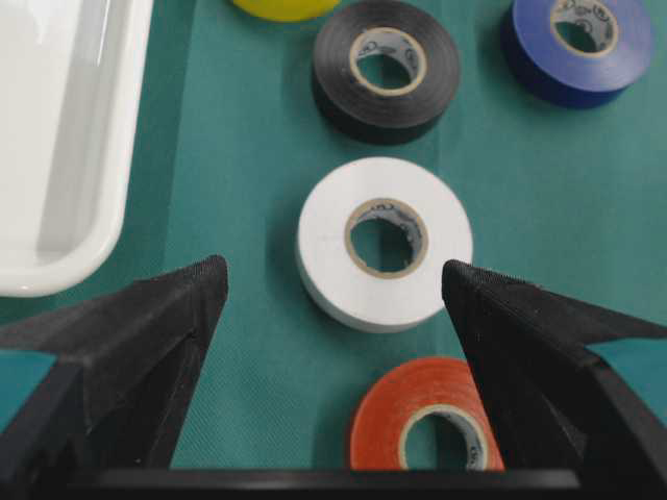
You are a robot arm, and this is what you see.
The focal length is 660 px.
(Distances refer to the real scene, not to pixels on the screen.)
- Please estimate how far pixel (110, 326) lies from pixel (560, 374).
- 0.073 metres
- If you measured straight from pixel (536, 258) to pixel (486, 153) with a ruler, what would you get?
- 0.057 metres
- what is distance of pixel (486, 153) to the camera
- 0.326 metres
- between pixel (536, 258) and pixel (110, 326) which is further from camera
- pixel (536, 258)
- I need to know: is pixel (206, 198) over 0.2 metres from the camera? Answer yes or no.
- yes
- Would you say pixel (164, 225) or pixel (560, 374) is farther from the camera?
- pixel (164, 225)
